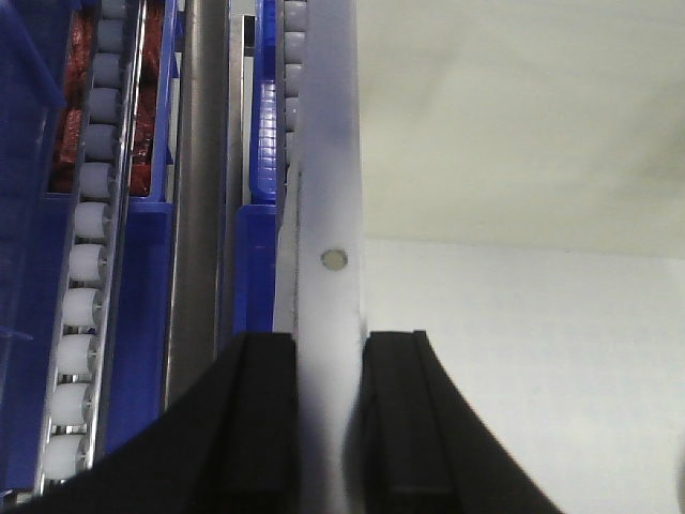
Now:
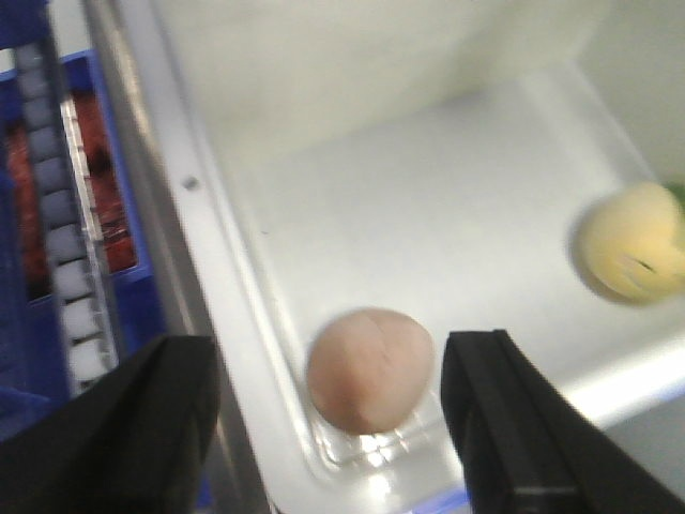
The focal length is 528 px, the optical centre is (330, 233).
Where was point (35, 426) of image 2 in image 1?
on the gripper
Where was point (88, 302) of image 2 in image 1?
[100, 254]
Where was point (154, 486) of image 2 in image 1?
on the gripper
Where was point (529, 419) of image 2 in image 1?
on the gripper
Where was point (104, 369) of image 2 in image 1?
[93, 328]
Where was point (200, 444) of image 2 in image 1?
on the gripper
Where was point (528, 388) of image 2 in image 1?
on the gripper
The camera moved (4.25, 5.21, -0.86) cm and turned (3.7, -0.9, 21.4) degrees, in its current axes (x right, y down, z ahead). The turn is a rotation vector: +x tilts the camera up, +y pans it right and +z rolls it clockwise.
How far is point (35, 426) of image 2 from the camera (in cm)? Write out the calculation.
Match in image 1: it moves with the camera, so can't triangulate
Depth by eye ≈ 7.8 cm
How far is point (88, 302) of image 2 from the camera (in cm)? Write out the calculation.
Match in image 1: (100, 254)
Lens distortion: small
Corrected for the turn = (100, 254) rotated by (-3.7, 0.9, -21.4) degrees = (137, 369)
Parallax in y = 369 - 302 = 67 px
Pixels from centre = 369 - 233 = 136 px
Depth = (focal length · move down - pixels from centre · move ahead) / parallax = (528 · 5.21 - 136 · (-0.86)) / 67 = (2750.88 - (-116.96)) / 67 = 2867.84 / 67 = 42.8 cm
